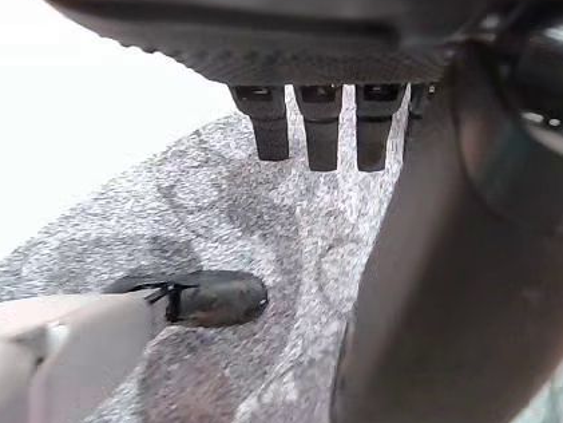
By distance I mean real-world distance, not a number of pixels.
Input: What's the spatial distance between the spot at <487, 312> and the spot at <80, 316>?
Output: Approximately 301 mm.
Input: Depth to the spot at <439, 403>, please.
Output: Approximately 84 mm.
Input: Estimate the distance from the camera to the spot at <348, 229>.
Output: Approximately 576 mm.
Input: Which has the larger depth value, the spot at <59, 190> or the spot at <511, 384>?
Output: The spot at <59, 190>.
